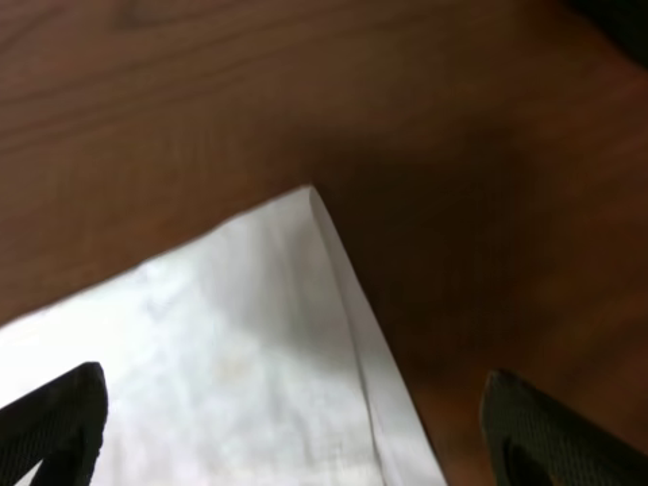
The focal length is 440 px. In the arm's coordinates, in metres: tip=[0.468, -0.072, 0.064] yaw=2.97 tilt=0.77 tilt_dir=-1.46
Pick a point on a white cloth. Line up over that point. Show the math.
White cloth: pixel (231, 335)
Spot straight below the gripper: (348, 392)
Error right in the image: about -0.047 m
Error up in the image: about 0.022 m
Image right, in the arm's axes = (cos(yaw), sin(yaw)) = (cos(2.97), sin(2.97)) = (-0.985, 0.171)
Image up, in the arm's axes = (-sin(yaw), cos(yaw)) = (-0.171, -0.985)
Move = error right * image right + error up * image up = -0.047 * (-0.985, 0.171) + 0.022 * (-0.171, -0.985) = (0.043, -0.030) m
New position = tip + move = (0.468, -0.072) + (0.043, -0.030) = (0.511, -0.102) m
Distance to move = sqrt(0.043^2 + (-0.030)^2) = 0.052 m
Already lined up (within 0.02 m)? 0.052 >= 0.02, so no
